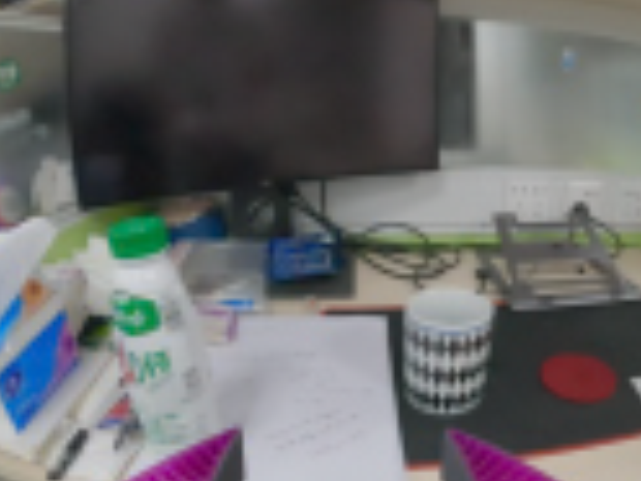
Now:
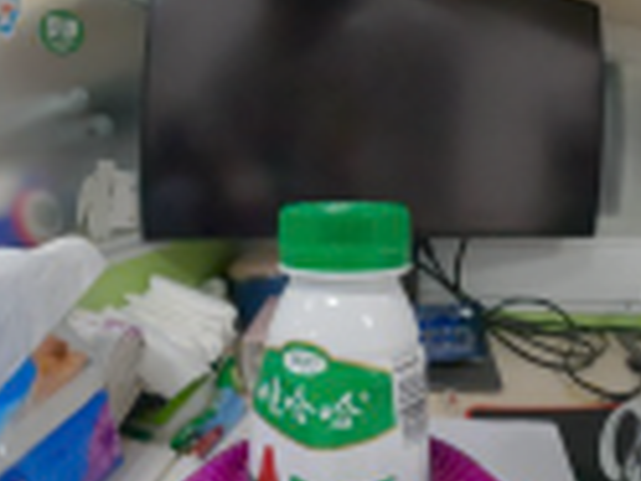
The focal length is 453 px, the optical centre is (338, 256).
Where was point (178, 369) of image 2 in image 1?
[110, 296]
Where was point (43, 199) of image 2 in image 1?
[8, 193]
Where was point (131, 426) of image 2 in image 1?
[84, 339]
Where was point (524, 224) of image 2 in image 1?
[369, 166]
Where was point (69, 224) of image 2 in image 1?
[29, 208]
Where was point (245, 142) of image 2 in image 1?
[144, 129]
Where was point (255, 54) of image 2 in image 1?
[146, 63]
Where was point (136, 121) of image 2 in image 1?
[66, 124]
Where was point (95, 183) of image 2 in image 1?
[42, 175]
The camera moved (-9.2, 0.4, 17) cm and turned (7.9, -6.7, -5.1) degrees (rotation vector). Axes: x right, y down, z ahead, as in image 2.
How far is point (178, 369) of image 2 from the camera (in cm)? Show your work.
In image 1: (110, 296)
Lens distortion: too large to triangulate
Depth ≈ 34.2 cm
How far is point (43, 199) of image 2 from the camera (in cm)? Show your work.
In image 1: (8, 193)
Lens distortion: too large to triangulate
Depth ≈ 32.6 cm
